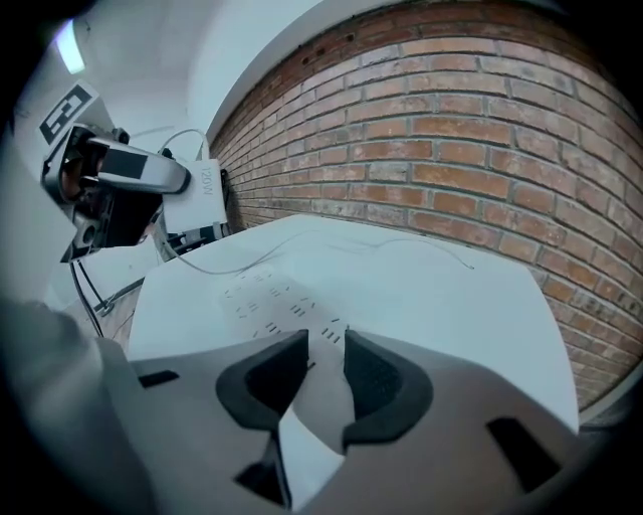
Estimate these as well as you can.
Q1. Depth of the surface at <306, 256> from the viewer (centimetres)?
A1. 31.0 centimetres

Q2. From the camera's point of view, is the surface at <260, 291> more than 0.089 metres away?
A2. yes

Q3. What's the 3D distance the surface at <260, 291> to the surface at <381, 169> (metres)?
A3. 0.416 metres

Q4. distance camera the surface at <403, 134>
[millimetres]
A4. 286 millimetres

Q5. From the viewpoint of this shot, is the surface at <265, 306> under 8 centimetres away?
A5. no

